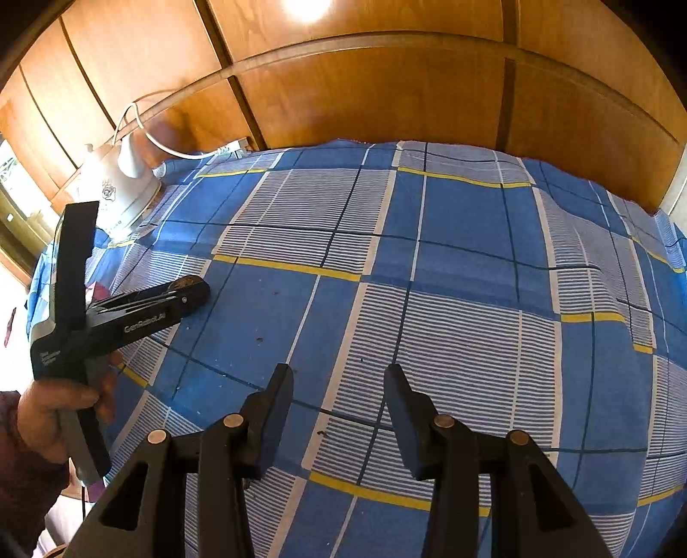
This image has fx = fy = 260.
**Is the surface at (319,444) nearer to the point the photo was taken from than the surface at (243,273)?**
yes

**Is the surface at (299,415) or is the surface at (514,226) the farther one from the camera?**
the surface at (514,226)

**How far does the surface at (152,198) lie from the point of view of this shot, in inches? No need to be exact. Say it as you would aloud.**
fourteen inches

**How far back from the lens is the surface at (262,98), in inches? No need to be exact. Say it as you would aloud.**
twelve inches

**Quick one: depth of the surface at (486,142), in inches? No need to be exact. Say it as you would aloud.**
eleven inches

